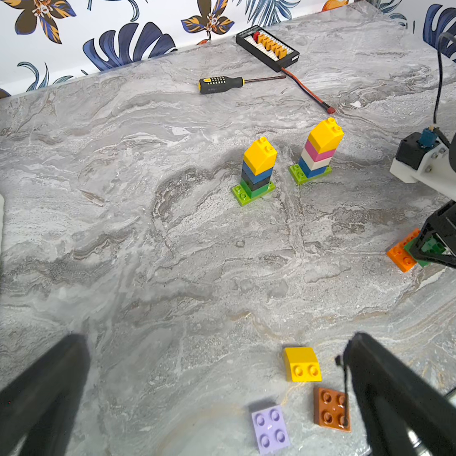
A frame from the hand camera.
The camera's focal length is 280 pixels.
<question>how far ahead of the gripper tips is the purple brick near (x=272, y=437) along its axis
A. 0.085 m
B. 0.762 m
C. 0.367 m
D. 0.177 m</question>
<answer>A</answer>
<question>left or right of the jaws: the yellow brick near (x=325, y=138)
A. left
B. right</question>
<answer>B</answer>
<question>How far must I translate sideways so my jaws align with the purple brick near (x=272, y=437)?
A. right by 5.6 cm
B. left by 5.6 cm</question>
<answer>A</answer>
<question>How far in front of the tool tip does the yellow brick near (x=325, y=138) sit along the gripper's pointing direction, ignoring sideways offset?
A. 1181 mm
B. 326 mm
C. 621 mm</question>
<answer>B</answer>
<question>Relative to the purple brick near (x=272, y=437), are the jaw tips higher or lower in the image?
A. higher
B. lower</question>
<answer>A</answer>
